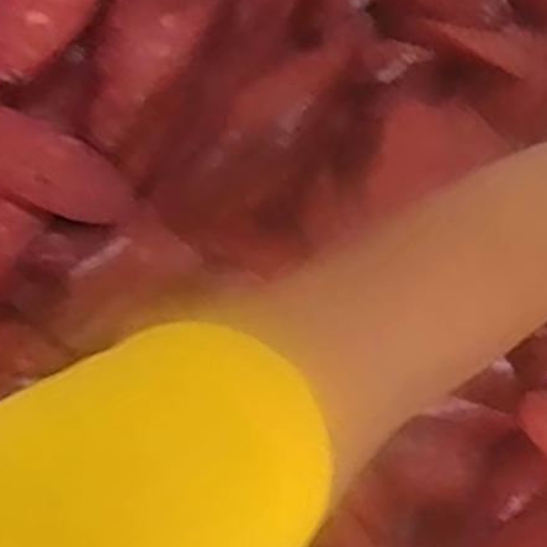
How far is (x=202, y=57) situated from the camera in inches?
16.87

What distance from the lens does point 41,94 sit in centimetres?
44.6

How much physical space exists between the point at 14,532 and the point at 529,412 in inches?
9.81

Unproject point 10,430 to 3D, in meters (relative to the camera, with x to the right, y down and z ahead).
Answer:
(-0.058, 0.035, 0.213)

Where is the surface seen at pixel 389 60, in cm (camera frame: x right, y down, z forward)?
(5.6, -10.1, 44.7)

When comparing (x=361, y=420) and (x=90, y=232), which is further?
(x=90, y=232)

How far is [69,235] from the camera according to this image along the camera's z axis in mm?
422

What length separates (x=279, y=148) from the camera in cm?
39.7

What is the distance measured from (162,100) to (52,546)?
10.67 inches

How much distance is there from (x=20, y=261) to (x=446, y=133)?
19.4 centimetres

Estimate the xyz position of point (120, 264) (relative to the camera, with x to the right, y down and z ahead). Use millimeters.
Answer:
(-66, -3, 417)

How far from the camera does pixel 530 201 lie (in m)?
0.30

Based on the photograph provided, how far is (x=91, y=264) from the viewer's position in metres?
0.42

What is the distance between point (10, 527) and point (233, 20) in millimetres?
297

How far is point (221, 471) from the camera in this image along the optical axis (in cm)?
20.8

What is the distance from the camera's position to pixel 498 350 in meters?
0.32

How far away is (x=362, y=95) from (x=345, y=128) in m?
0.02

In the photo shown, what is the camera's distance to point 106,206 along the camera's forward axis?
0.42 meters

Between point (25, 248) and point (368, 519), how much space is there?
0.19 meters
